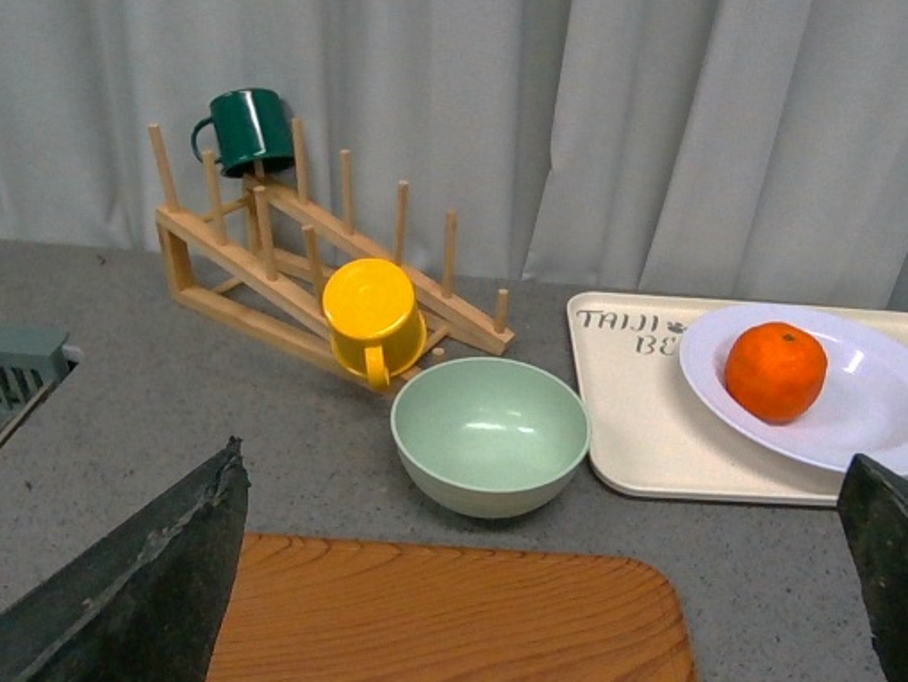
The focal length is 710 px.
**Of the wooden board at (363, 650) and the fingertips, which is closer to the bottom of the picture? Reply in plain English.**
The wooden board at (363, 650) is nearer the bottom of the picture than the fingertips.

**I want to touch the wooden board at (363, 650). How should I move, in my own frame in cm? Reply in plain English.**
That's 6.9 centimetres to the left, 26.8 centimetres down and 17.1 centimetres forward.

